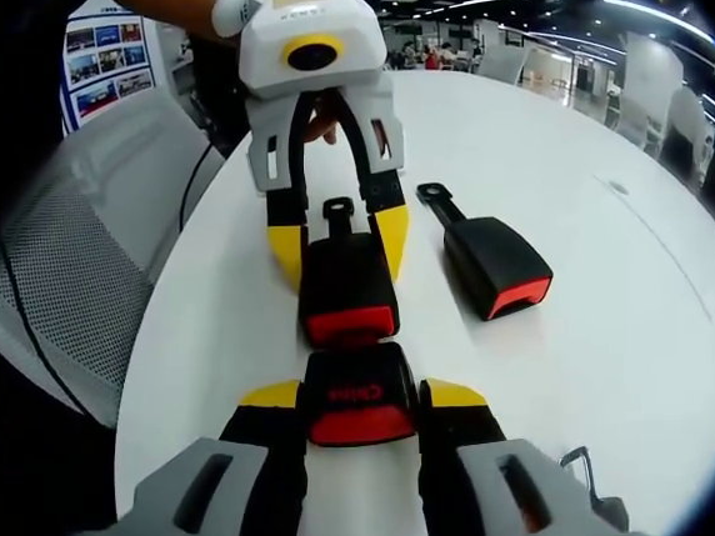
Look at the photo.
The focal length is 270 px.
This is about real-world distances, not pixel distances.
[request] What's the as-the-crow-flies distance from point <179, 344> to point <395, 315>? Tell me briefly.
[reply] Around 157 mm, point to point.
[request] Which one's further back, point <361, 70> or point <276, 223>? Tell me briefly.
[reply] Point <276, 223>, by depth.
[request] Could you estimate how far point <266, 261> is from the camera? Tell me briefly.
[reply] 211 mm or so.
